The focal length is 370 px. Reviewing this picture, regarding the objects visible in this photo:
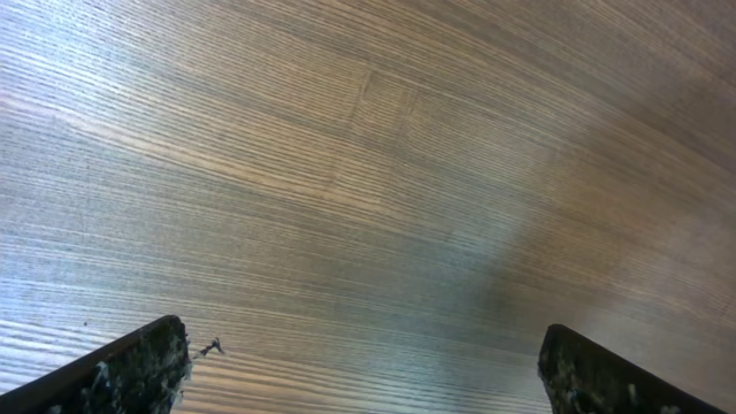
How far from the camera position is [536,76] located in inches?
11.25

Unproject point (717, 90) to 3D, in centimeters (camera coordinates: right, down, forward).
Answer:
(31.9, -10.8, 33.8)

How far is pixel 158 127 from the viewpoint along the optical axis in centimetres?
22.5

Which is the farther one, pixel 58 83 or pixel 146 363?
pixel 58 83

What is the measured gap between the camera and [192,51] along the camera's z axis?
0.724 feet

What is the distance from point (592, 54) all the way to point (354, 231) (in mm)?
236

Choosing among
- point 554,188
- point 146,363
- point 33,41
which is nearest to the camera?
point 146,363

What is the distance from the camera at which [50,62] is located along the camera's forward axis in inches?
8.02

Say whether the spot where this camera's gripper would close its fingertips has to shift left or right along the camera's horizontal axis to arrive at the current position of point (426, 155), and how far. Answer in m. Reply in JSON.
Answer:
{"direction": "right", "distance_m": 0.043}

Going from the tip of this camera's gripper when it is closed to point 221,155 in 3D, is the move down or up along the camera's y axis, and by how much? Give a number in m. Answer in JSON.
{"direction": "up", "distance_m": 0.067}

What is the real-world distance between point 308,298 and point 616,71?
0.31 m

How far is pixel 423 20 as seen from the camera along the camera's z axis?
253 millimetres

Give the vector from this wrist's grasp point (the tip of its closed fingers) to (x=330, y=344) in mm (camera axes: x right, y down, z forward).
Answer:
(-29, 72, 195)

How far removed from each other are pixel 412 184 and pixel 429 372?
167 millimetres

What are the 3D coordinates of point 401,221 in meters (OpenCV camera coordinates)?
(0.025, 0.010, 0.282)

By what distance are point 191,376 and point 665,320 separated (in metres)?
0.46

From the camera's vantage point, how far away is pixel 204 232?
0.25 meters

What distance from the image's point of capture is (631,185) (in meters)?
0.34

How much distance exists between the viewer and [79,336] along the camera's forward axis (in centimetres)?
24.0

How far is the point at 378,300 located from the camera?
29.3 cm

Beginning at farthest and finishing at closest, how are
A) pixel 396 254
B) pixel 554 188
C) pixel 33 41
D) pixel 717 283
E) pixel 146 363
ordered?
pixel 717 283 → pixel 554 188 → pixel 396 254 → pixel 33 41 → pixel 146 363

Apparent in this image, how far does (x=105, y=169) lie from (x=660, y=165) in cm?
44.4

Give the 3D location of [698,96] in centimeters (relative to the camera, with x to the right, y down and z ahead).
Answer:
(29.8, -10.1, 33.4)

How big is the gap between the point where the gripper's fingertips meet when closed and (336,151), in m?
0.18

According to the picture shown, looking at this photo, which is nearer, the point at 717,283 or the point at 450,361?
the point at 450,361

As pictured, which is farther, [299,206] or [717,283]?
[717,283]

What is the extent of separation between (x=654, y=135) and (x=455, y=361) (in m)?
0.27
